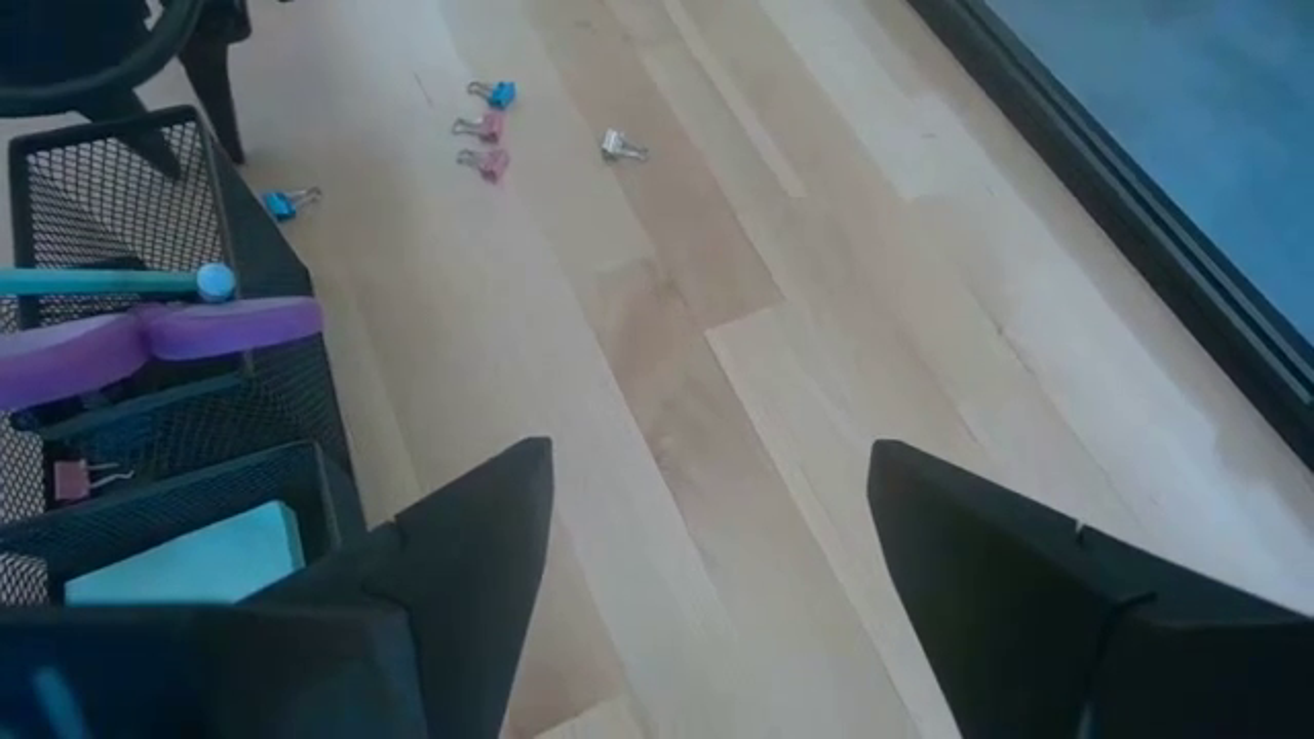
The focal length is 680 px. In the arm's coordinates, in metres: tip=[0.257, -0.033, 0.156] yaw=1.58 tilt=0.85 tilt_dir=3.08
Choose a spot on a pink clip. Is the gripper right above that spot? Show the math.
Pink clip: at (72, 477)
Going straight down, the gripper lands at: (654, 621)
Error right in the image ~ -0.220 m
Error up in the image ~ 0.044 m
Image right, in the arm's axes = (cos(yaw), sin(yaw)) = (cos(1.58), sin(1.58)) = (-0.009, 1.000)
Image up, in the arm's axes = (-sin(yaw), cos(yaw)) = (-1.000, -0.009)
Move = error right * image right + error up * image up = -0.220 * (-0.009, 1.000) + 0.044 * (-1.000, -0.009) = (-0.042, -0.220) m
Goal = tip + move = (0.257, -0.033) + (-0.042, -0.220) = (0.215, -0.253) m
Length of the move = sqrt((-0.042)**2 + (-0.220)**2) = 0.224 m
Lined up (within 0.02 m)? 0.224 >= 0.02, so no
